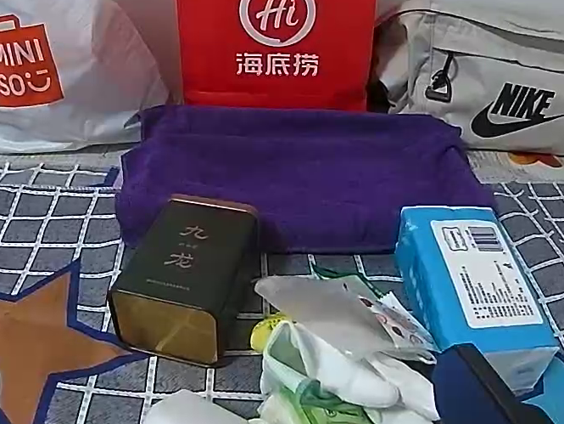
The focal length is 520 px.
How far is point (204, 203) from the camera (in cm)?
42.3
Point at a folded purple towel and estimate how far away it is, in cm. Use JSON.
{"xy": [293, 174], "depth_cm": 56.0}
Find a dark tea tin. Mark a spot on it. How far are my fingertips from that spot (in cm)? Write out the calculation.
Where the fingertips would meet: at (217, 335), depth ≈ 13.1 cm
Dark tea tin: at (187, 280), depth ≈ 35.0 cm
Forward = object depth − fingertip depth = 35.0 − 13.1 = 21.9 cm
Right of the fingertips ≈ -2.0 cm
Down from the fingertips ≈ 2.0 cm
Total distance = √(forward² + right² + down²) = √(21.9² + (-2.0)² + 2.0²) = 22.1 cm
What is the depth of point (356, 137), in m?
0.607
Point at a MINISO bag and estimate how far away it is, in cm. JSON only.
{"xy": [35, 15], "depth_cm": 47.6}
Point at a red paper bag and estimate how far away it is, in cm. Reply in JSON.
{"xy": [274, 6], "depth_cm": 55.1}
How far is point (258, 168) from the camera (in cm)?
56.5
